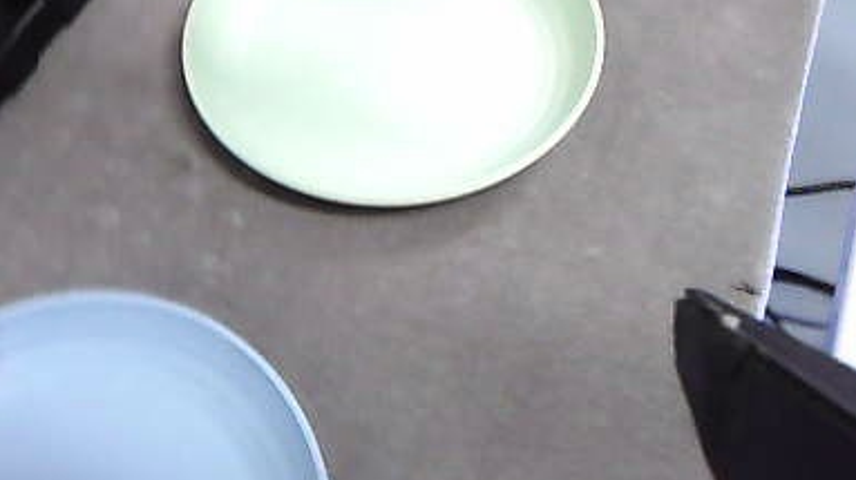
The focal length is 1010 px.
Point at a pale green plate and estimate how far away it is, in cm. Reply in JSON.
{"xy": [392, 45], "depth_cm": 50.6}
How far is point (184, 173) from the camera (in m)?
0.471
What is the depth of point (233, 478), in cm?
37.6
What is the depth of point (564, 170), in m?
0.454
